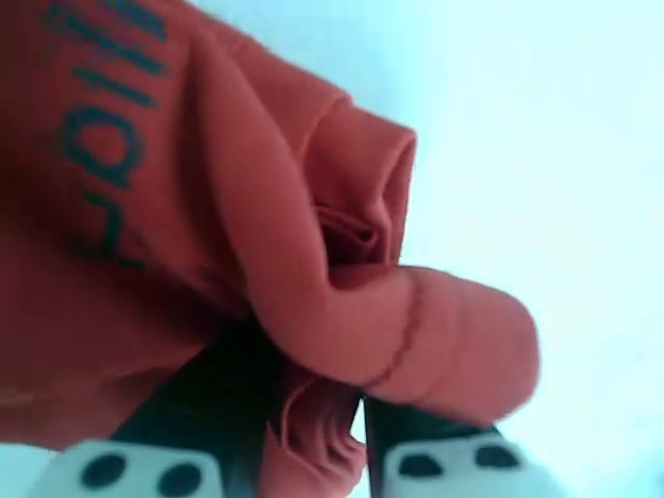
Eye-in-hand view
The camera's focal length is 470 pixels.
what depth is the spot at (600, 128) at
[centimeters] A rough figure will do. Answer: About 9 centimeters from the camera.
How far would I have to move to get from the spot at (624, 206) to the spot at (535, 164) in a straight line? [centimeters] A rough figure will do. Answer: Close to 2 centimeters.
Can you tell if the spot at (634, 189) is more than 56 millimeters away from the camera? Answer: Yes
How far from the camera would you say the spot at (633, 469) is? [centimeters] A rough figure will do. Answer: Roughly 15 centimeters.
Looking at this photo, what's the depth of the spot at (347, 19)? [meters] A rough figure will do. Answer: It's about 0.09 meters away.
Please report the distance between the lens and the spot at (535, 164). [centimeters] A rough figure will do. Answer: The camera is 10 centimeters from the spot at (535, 164).
